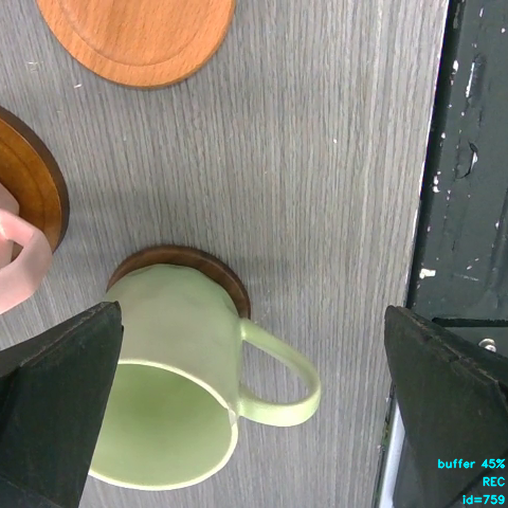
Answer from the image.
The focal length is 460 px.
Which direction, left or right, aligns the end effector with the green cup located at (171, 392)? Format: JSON {"value": "left"}
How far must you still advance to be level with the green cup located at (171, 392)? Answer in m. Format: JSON {"value_m": 0.032}
